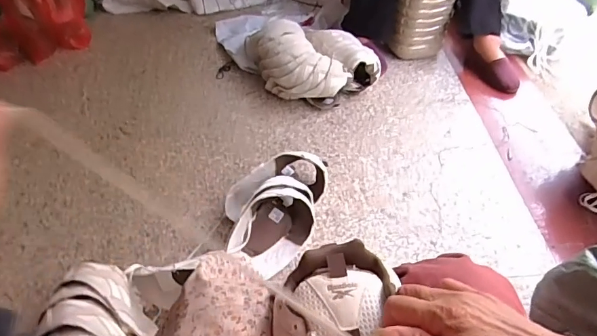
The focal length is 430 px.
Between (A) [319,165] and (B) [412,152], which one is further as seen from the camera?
(B) [412,152]

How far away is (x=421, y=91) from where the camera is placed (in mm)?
1303

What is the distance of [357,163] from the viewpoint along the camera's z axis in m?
1.102

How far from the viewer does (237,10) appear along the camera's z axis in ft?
5.386

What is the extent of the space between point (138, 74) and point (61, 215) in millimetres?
573

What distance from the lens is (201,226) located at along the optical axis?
0.974 m

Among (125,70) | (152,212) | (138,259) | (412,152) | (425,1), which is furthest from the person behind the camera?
(125,70)

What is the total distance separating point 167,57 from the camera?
57.32 inches

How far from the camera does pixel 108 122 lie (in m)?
1.221

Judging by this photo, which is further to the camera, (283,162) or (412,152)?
(412,152)

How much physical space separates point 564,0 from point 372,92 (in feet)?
2.482

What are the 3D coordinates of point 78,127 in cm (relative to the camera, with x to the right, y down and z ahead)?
(-61.0, -11.2, 118.9)

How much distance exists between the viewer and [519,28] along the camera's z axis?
1376 mm

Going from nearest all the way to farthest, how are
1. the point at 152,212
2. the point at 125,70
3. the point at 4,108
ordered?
the point at 4,108 < the point at 152,212 < the point at 125,70

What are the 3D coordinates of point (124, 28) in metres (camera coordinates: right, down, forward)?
(-0.646, -0.520, 1.592)

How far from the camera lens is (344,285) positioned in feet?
1.194

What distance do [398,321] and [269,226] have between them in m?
0.629

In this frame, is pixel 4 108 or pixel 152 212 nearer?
pixel 4 108

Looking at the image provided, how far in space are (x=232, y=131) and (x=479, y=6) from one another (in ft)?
2.721

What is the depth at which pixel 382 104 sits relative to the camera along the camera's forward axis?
1.266 m

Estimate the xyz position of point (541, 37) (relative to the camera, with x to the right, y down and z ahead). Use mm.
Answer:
(807, -433, 1423)

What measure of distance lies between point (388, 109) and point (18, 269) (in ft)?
3.264

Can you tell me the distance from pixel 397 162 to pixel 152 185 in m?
0.621
